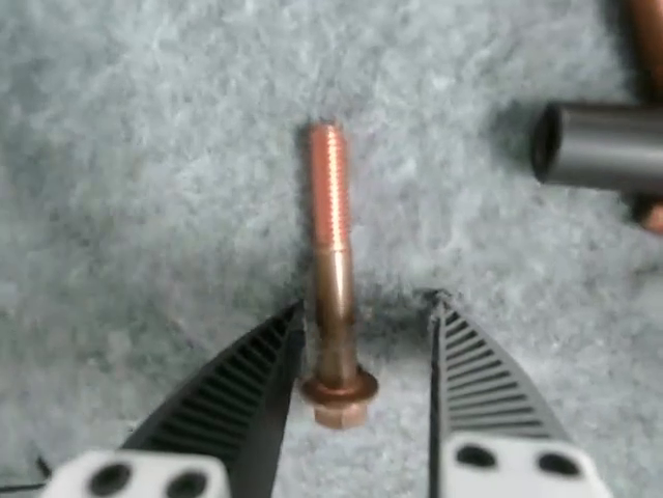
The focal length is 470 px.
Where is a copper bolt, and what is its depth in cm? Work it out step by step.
Position in the image: (339, 389)
Opposite edges: (338, 428), (346, 158)
Size in the image = √((346 - 338)² + (428 - 158)²) = 270 px
Real size ≈ 6.8 cm
Depth = focal length · real size / size in the image = 470 · 6.8 / 270 = 11.8 cm
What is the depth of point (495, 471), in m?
0.069
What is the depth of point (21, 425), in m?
0.161
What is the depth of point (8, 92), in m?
0.131
